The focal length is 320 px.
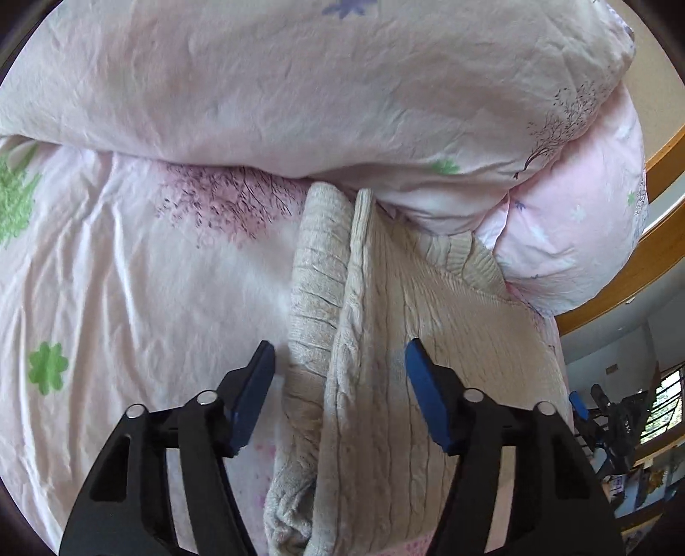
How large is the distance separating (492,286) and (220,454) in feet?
1.07

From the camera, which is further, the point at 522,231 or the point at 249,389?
the point at 522,231

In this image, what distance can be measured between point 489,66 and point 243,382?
186 mm

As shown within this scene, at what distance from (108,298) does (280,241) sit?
0.12 meters

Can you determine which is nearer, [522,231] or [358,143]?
[358,143]

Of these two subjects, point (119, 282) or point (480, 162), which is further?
point (480, 162)

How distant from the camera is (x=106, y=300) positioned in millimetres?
107

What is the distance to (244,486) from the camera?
0.342 feet

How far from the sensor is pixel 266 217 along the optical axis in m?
0.19

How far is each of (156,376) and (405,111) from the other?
0.18 metres

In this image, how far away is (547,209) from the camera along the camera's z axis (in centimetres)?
23.9

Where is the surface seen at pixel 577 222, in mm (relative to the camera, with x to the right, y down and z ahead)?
(258, -72, 229)

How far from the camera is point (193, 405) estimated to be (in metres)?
0.07

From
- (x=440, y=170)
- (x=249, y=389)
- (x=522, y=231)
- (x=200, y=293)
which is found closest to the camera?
(x=249, y=389)

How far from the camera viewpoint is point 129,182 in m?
0.14

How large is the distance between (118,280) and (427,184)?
20.9cm

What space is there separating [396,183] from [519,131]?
0.333ft

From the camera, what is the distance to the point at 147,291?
123mm

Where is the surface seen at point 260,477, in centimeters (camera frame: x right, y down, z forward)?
(-4.1, 9.3, 11.1)

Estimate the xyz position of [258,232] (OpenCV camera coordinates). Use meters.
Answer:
(-0.058, -0.037, 0.180)

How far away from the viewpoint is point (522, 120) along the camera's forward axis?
138 mm

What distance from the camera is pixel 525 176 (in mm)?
195

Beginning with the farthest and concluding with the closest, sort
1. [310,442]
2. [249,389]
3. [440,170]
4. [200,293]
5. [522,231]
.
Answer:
[522,231] → [440,170] → [200,293] → [310,442] → [249,389]
